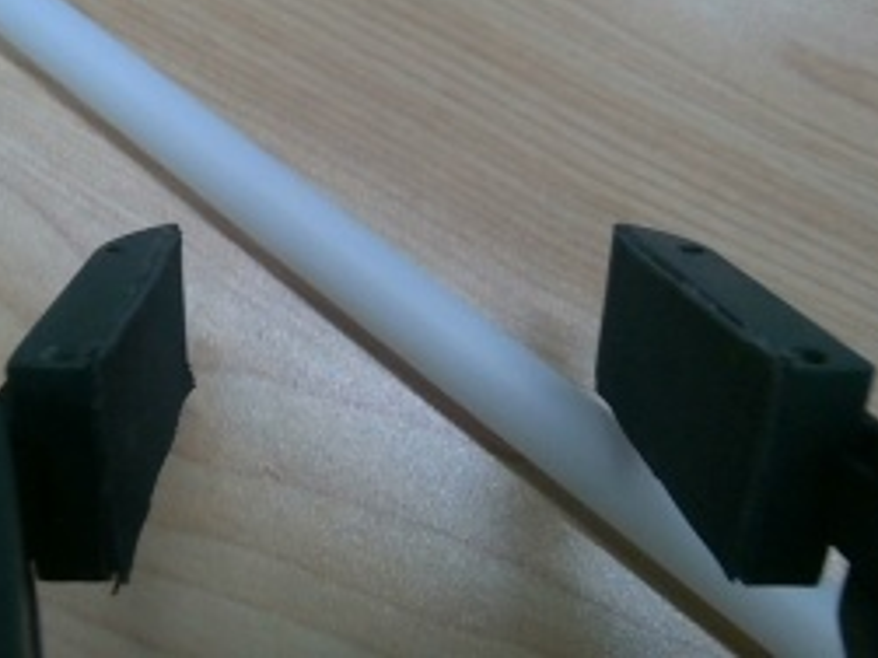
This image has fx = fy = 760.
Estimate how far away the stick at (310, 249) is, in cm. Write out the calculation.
Physical size ≈ 1.3 cm
Edge pixels: (291, 274), (340, 210)
Apparent size = √((340 - 291)² + (274 - 210)²) = 81 px
Depth = focal length × physical size / apparent size = 760 × 1.3 / 81 = 12.2 cm
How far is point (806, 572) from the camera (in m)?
0.07
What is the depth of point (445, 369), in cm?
11.1
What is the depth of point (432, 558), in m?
0.10
